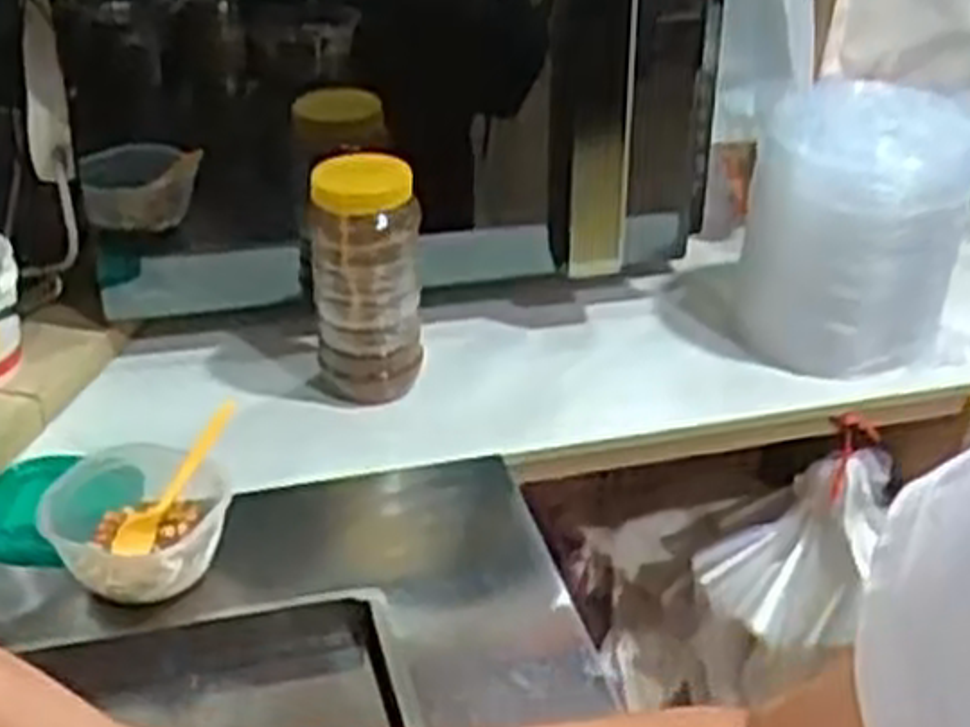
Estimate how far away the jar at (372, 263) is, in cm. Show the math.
Endpoints: (360, 152), (368, 406)
Physical span ≈ 19.1 cm
Span in pixels = √((368 − 360)² + (406 − 152)²) = 254 px
Focal length ≈ 1390 px
Depth = focal length × physical span ÷ span in pixels = 1390 × 19.1 ÷ 254 = 104.5 cm
